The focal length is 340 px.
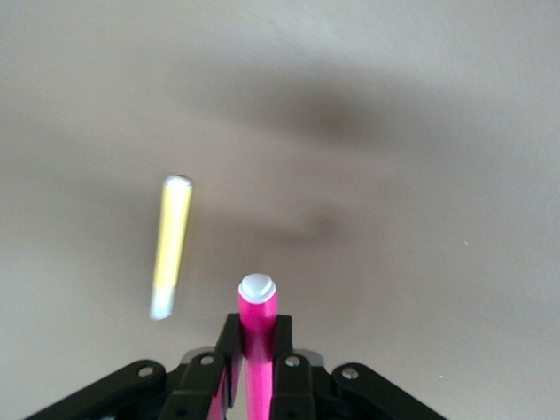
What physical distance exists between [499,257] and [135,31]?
0.294 metres

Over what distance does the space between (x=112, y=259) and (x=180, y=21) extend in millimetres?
197

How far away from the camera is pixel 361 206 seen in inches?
9.65

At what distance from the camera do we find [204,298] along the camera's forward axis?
0.973ft

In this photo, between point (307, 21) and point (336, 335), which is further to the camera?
point (336, 335)

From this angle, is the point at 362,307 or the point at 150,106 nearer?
the point at 150,106

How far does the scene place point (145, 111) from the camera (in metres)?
0.238

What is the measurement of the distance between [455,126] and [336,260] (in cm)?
12.5

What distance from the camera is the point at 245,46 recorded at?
21.4cm

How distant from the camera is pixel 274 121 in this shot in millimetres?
230

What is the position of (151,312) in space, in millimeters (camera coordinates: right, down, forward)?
(-117, 93, 312)

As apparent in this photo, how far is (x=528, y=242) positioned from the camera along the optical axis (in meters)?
0.239

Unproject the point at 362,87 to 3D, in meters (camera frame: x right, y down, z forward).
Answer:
(0.052, -0.077, 0.214)

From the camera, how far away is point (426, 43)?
0.655 feet

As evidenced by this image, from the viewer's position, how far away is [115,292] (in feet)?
1.010

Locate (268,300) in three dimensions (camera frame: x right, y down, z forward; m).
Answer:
(-0.004, 0.036, 0.137)

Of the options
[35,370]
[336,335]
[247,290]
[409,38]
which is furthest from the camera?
[35,370]

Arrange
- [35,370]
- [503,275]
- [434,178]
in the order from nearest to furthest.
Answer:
1. [434,178]
2. [503,275]
3. [35,370]

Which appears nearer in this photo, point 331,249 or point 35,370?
point 331,249

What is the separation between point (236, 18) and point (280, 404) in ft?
0.680

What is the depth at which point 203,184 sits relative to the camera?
10.03 inches

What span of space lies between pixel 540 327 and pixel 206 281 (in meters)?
0.268

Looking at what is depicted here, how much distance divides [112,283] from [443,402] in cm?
31.8
